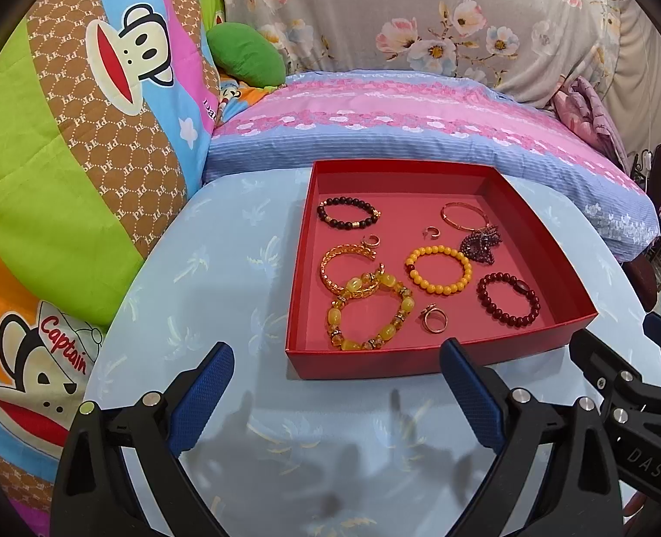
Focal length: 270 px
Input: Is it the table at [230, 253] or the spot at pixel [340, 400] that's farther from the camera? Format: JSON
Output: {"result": "table at [230, 253]"}
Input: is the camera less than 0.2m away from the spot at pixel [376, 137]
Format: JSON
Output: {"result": false}
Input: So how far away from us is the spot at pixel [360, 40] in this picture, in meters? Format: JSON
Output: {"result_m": 0.786}
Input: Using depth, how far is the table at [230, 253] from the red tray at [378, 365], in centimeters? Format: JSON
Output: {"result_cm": 19.6}
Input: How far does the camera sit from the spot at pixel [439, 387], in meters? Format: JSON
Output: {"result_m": 0.164}
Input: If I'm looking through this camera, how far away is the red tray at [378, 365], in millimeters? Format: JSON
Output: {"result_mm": 153}
